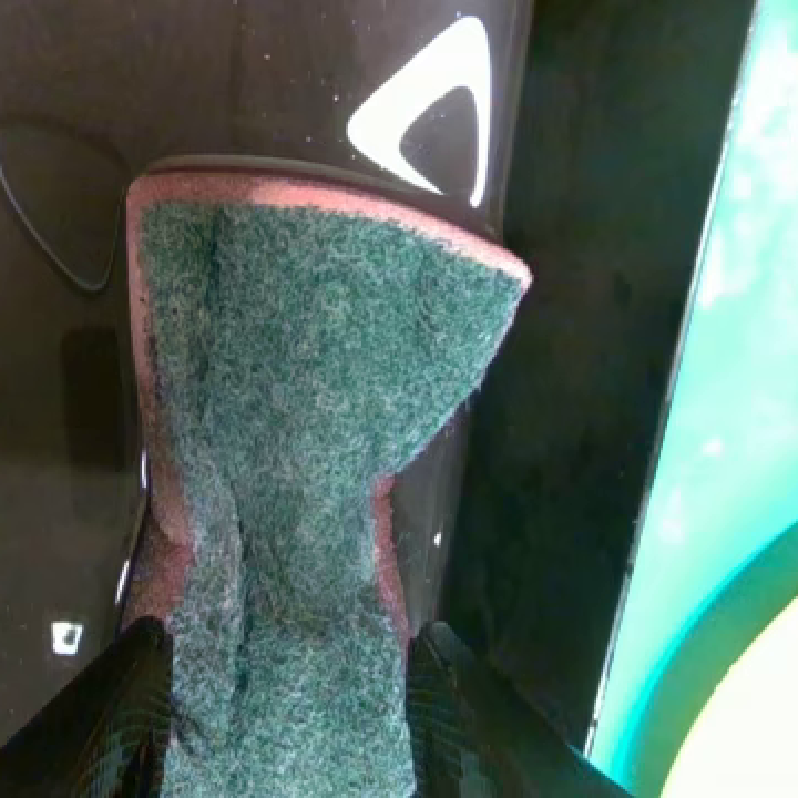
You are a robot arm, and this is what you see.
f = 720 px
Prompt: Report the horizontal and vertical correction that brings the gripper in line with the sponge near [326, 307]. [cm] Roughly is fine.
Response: 0 cm right; 4 cm up

